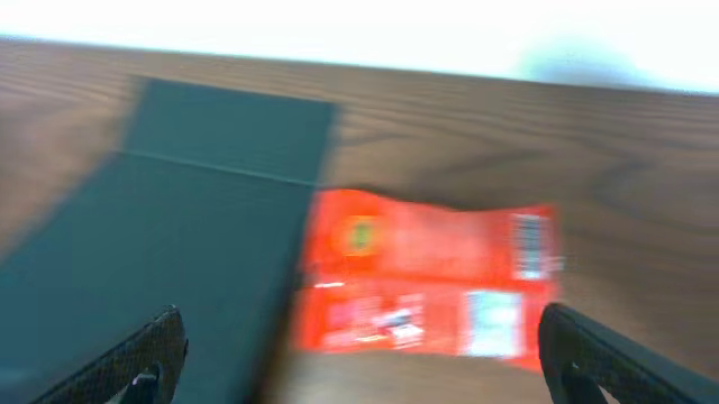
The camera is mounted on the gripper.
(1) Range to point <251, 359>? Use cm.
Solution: 25.3 centimeters or so.
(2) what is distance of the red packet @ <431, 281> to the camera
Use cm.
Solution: Looks like 23.7 centimeters.
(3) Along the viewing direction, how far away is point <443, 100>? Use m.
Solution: That's 0.310 meters.
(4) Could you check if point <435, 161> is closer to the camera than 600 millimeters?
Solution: yep
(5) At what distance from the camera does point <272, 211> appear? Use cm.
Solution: Approximately 29.3 centimeters.
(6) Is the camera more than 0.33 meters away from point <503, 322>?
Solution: nope
